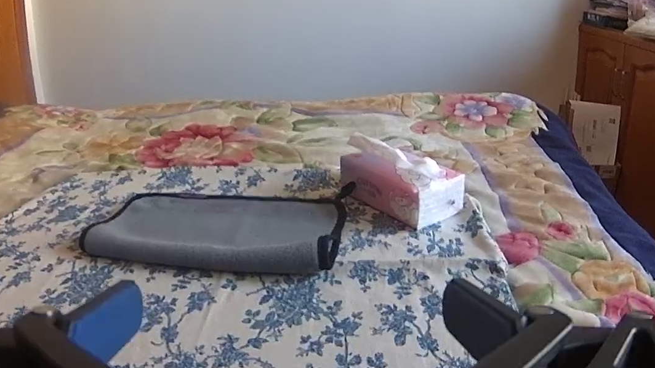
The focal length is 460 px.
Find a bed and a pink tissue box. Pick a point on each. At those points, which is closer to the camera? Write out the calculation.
Bed: at (570, 265), depth ~ 49.5 cm
Pink tissue box: at (404, 188), depth ~ 55.4 cm
Compare the depths: 49.5 < 55.4
Closer: bed
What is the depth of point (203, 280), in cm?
47.0
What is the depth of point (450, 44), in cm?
176.7
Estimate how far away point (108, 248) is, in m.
0.50
